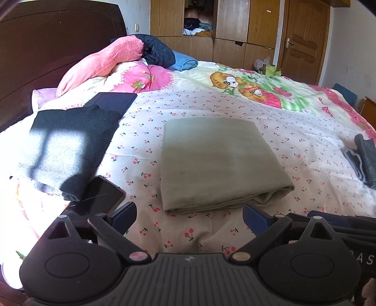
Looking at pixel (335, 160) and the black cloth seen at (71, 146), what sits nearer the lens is the black cloth seen at (71, 146).
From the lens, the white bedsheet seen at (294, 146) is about 15 inches away.
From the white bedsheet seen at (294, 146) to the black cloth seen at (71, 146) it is 20 inches.
